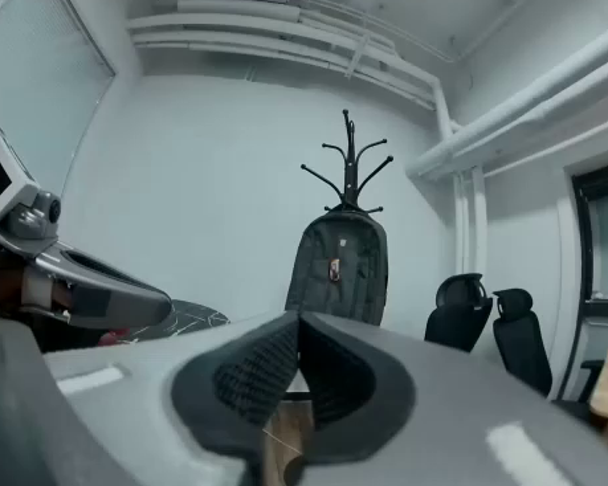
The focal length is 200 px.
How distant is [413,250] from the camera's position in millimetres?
1682

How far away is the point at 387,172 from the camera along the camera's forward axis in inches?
64.92

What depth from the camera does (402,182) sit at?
1.679 metres

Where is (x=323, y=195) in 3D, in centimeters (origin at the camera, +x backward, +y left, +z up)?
(-152.6, -15.7, 37.1)

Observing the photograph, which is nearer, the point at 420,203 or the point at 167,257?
the point at 167,257

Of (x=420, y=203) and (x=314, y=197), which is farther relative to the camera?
(x=420, y=203)

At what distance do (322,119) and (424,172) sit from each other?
1.056 m

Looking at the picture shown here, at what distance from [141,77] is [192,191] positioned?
4.649 ft

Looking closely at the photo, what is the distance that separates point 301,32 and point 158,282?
2.162m

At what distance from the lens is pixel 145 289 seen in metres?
0.128

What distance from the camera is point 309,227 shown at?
701 mm

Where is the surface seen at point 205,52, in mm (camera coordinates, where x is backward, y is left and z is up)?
(-1322, 992, 1855)

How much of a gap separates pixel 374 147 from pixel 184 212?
66.18 inches

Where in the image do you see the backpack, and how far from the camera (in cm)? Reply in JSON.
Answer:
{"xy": [338, 269], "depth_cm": 65.0}

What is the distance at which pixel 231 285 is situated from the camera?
1382mm

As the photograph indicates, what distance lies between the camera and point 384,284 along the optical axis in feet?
1.873

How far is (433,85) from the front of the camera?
1251 mm

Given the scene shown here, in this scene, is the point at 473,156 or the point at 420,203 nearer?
the point at 473,156
